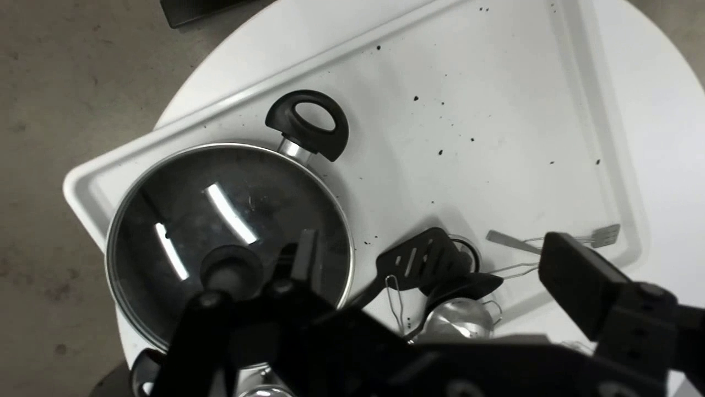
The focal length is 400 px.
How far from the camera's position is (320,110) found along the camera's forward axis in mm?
451

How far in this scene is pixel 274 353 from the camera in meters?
0.115

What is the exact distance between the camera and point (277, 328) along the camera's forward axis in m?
0.110

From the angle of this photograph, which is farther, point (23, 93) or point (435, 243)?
point (23, 93)

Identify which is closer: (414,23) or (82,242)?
(414,23)

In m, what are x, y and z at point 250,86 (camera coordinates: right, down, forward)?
(-0.121, -0.132, 0.476)

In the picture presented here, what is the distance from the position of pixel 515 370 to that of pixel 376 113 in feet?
1.442

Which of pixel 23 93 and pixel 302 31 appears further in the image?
pixel 23 93

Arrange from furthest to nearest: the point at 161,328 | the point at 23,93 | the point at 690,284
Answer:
the point at 23,93 > the point at 690,284 > the point at 161,328

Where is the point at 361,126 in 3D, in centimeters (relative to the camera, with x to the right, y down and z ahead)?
(1.0, -9.1, 50.6)

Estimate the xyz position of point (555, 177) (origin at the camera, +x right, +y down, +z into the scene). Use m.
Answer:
(0.264, -0.028, 0.528)

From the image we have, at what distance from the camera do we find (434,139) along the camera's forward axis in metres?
0.520

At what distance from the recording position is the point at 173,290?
49.5cm

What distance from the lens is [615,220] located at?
525mm

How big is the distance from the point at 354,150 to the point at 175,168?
0.211 metres

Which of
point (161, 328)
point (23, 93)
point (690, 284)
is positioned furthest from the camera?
point (23, 93)

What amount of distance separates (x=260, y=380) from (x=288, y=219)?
0.737 ft

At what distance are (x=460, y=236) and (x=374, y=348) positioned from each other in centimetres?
47.6

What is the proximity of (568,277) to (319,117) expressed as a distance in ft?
1.156

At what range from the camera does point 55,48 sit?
1.143 meters

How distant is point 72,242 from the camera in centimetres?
127.4

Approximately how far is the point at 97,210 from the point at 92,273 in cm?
99.1

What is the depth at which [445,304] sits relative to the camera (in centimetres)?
46.9
